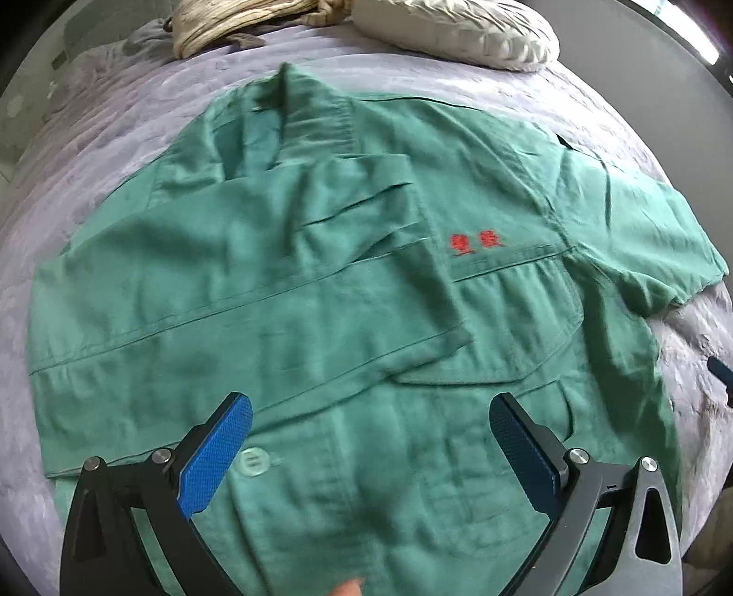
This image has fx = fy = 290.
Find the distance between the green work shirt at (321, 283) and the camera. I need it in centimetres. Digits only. 16.1
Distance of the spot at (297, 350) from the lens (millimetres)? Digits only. 146
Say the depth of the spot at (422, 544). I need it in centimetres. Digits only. 10.6
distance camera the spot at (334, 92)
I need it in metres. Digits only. 0.197
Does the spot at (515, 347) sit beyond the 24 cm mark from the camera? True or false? False
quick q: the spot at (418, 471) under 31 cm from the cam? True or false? True
